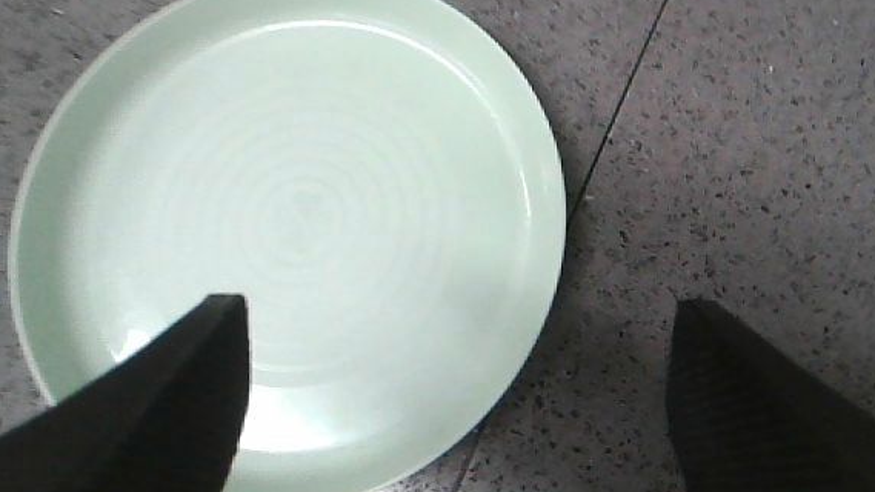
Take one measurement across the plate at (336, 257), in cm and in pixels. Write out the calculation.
True size ≈ 19.2 cm
Endpoints: (71, 89), (516, 372)
Size in the image = √((516 - 71)² + (372 - 89)²) = 527 px
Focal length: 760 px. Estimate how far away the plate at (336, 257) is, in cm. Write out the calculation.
Depth = focal length · true size / size in the image = 760 · 19.2 / 527 = 27.7 cm
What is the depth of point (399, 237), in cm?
27.4
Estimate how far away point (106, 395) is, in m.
0.084
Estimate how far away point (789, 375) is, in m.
0.092
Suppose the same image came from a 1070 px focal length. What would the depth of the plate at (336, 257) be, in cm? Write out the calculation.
Depth = focal length · true size / size in the image = 1070 · 19.2 / 527 = 39.0 cm
